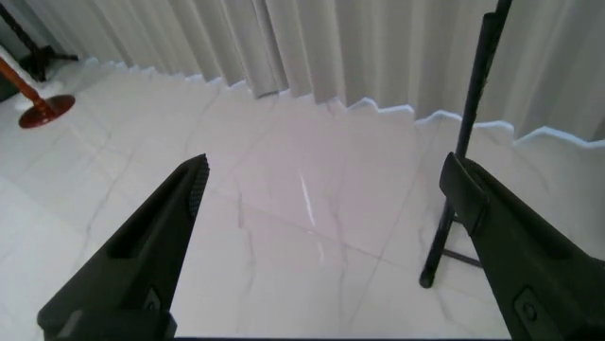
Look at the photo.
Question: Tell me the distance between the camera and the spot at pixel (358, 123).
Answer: It's roughly 151.7 cm from the lens.

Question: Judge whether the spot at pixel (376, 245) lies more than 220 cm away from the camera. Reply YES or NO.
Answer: NO

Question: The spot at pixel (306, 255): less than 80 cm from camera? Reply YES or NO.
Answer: NO

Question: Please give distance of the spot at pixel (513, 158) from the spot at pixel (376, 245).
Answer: Approximately 67.4 cm.

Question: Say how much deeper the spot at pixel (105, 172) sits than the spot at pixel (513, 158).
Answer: 41.7 cm more distance.

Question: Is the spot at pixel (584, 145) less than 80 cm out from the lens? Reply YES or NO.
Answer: NO

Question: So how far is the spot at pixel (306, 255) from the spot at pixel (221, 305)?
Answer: Just about 33.3 cm.

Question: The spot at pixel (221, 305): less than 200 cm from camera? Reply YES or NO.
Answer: YES

